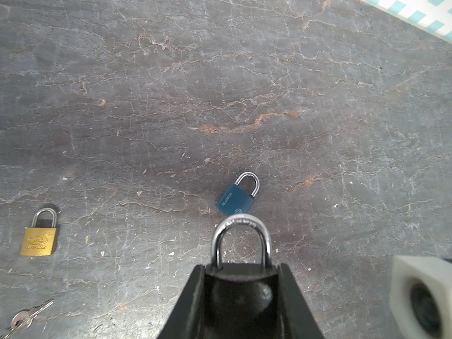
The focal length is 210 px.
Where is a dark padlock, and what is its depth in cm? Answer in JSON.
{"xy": [241, 285], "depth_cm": 7.8}
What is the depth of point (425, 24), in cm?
50.1
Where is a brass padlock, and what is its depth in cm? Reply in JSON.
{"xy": [38, 241], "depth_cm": 20.3}
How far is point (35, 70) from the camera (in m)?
0.241
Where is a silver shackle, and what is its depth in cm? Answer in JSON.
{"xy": [241, 219], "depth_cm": 8.8}
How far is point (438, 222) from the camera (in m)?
0.368
